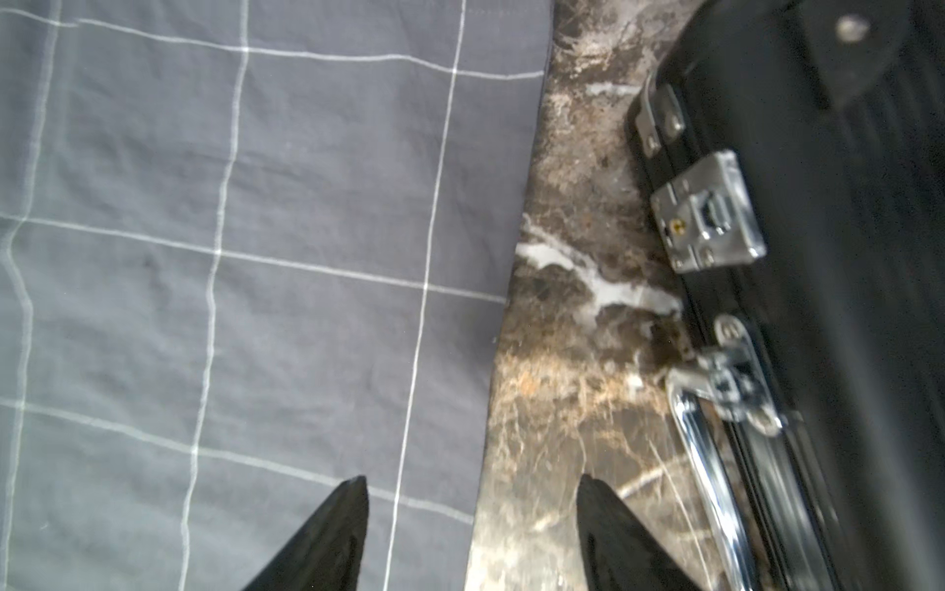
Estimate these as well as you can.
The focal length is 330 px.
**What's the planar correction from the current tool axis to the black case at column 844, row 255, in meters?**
It's 0.084 meters to the right and 0.063 meters up in the gripper's frame.

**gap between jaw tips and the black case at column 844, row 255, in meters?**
That's about 0.106 meters.

